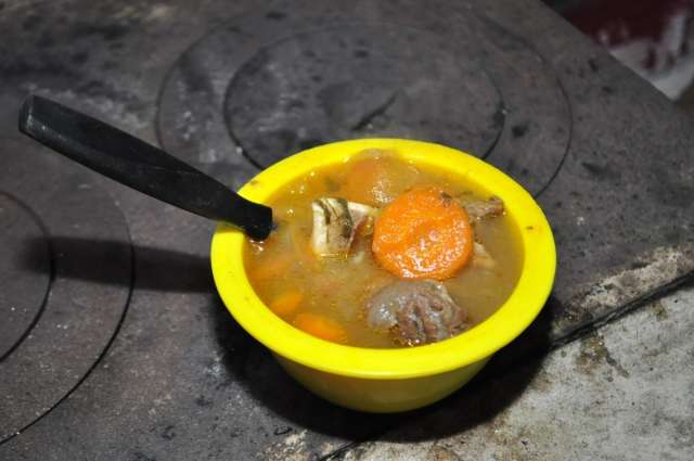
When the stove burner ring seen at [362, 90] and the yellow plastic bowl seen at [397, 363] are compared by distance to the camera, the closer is the yellow plastic bowl.
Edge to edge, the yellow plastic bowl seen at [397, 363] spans 0.13 metres.
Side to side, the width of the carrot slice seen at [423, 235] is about 0.04 metres.
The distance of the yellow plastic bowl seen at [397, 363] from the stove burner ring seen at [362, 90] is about 0.27 metres.
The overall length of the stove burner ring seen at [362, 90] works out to 0.24 metres.
